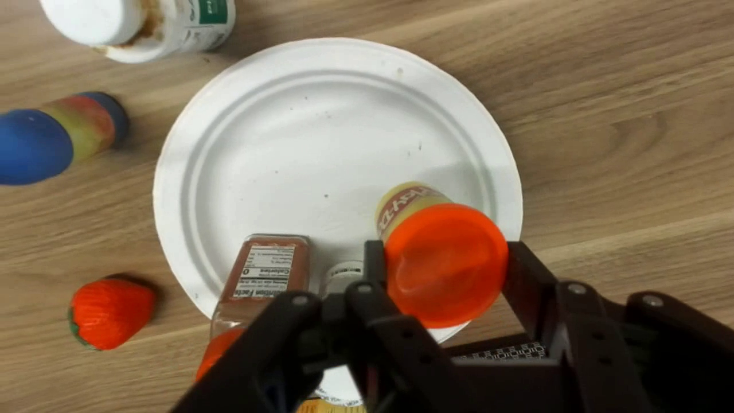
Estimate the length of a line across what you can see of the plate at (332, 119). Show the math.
Physical span ≈ 19.8 cm
Edges: (154, 205), (491, 118)
Span in pixels = √((491 - 154)² + (205 - 118)²) = 348 px
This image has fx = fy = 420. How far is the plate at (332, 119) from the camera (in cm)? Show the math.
Depth = focal length · physical span / span in pixels = 420 · 19.8 / 348 = 23.9 cm
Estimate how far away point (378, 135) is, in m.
0.247
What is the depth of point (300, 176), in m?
0.259
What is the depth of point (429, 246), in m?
0.156
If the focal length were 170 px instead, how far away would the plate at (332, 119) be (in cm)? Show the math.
Depth = focal length · physical span / span in pixels = 170 · 19.8 / 348 = 9.7 cm
